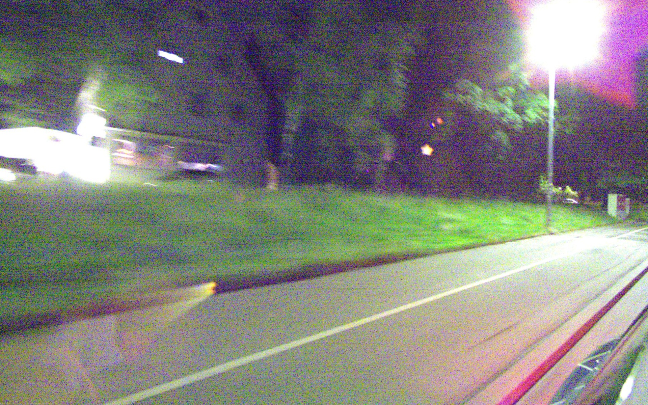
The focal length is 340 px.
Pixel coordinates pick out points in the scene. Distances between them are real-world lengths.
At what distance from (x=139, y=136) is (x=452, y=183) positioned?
1981 cm

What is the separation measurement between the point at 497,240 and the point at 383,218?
373 centimetres

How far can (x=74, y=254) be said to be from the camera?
4601 mm

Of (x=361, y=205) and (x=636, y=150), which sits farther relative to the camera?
(x=636, y=150)

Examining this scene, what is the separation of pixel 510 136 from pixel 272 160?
59.4 feet

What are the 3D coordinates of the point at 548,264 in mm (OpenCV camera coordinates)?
(4981, 1374, 7290)

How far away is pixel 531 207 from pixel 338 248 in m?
15.8

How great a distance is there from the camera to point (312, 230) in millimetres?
7459

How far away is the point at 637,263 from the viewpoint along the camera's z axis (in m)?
7.66

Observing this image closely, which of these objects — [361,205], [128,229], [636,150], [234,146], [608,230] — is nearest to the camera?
[128,229]

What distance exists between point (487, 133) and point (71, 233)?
20041 mm

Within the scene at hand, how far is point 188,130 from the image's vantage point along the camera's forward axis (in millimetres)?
19775

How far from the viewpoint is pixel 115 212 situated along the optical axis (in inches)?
254

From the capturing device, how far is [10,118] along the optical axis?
35.2 feet

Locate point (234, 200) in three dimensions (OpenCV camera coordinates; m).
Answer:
(-2.13, 0.05, 8.35)

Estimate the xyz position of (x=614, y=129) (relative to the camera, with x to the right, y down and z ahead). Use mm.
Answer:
(23632, -5355, 26882)

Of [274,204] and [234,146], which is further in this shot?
[234,146]

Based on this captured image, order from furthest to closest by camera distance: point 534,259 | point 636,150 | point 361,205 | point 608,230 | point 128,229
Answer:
point 636,150 → point 608,230 → point 361,205 → point 534,259 → point 128,229

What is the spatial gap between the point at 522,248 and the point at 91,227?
33.6 ft

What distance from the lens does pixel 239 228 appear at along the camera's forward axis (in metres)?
6.31

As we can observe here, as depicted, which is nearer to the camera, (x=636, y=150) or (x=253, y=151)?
(x=253, y=151)

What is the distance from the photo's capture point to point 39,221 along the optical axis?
17.7 ft

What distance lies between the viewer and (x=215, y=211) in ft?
22.1
